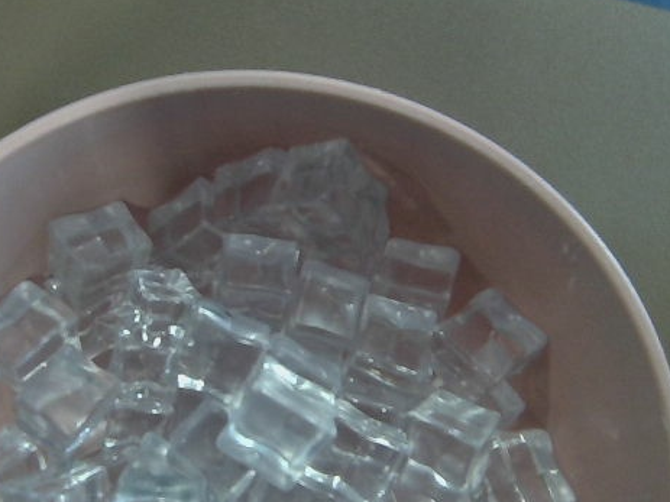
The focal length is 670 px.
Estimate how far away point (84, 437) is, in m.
0.194
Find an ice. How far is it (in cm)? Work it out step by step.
Location: (23, 329)
Edge pixels: (1, 302), (44, 363)
Span in the image = √((44 − 1)² + (363 − 302)²) = 75 px
Real span ≈ 2.2 cm
Distance = focal length × real span ÷ span in the image = 670 × 2.2 ÷ 75 = 19.7 cm
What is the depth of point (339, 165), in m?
0.174
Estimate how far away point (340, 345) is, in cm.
19.0
